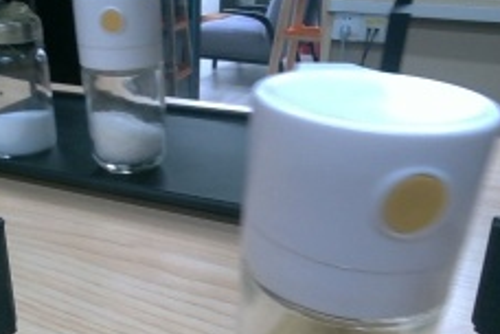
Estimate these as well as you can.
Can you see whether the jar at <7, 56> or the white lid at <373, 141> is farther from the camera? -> jar
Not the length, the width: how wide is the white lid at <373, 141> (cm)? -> 5.2
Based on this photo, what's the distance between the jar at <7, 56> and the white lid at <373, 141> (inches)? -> 13.1
